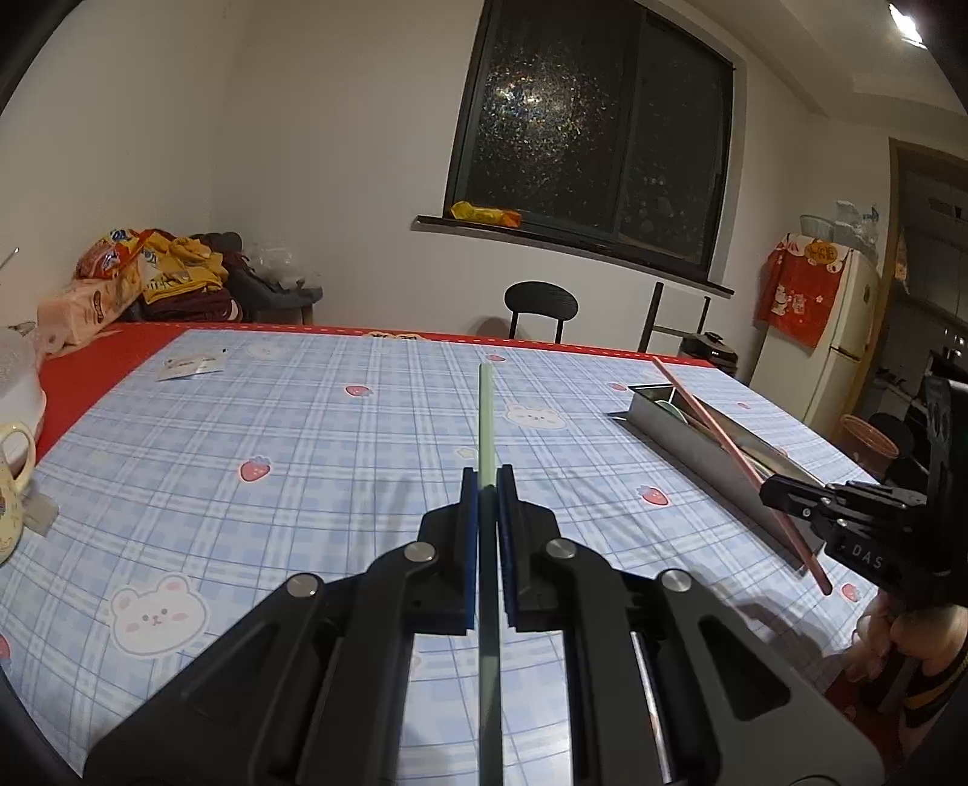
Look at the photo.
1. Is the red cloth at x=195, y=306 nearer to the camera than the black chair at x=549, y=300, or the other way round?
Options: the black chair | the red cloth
the red cloth
